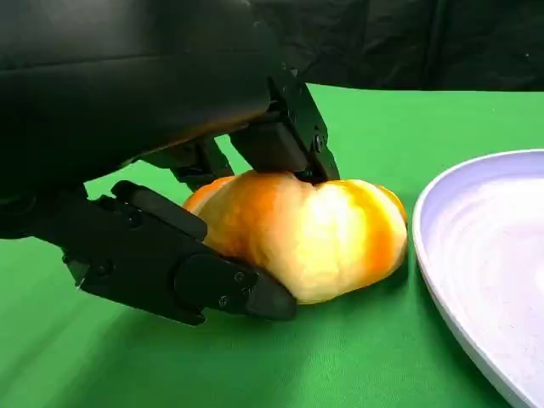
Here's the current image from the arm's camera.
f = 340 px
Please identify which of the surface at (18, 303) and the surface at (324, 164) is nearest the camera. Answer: The surface at (324, 164).
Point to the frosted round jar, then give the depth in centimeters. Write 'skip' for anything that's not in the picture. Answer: skip
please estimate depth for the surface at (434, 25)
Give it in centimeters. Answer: 61.9 centimeters.
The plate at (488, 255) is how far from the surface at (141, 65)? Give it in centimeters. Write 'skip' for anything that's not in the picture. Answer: 16.6 centimeters.
